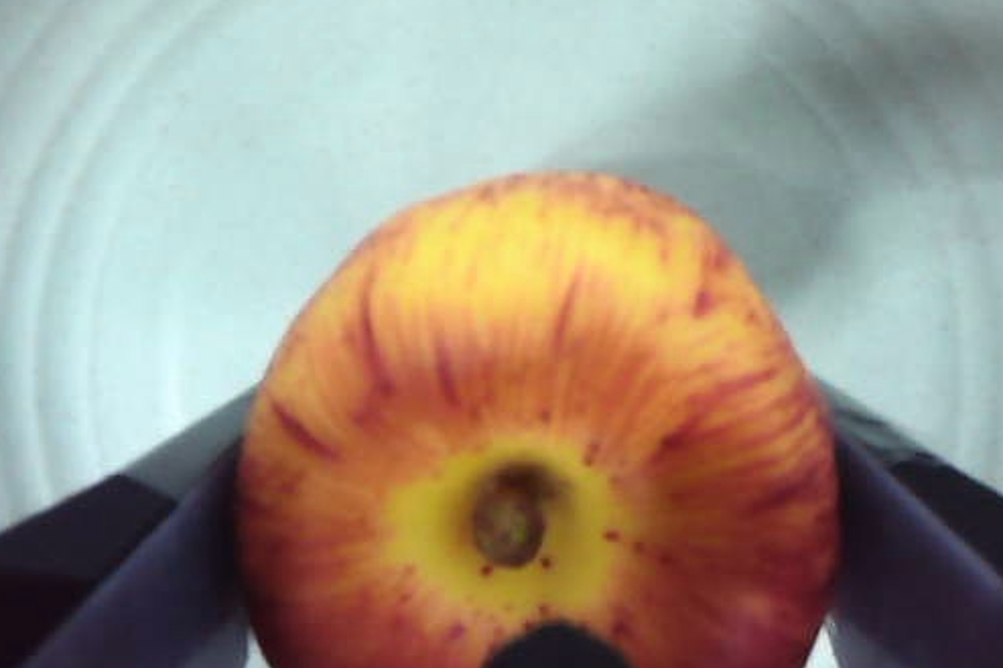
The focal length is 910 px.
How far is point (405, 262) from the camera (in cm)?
9.2
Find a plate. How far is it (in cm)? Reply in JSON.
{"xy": [283, 35], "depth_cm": 15.9}
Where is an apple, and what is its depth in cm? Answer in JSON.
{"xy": [539, 419], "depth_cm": 8.7}
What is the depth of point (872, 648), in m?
0.102
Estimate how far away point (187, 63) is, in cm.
15.9
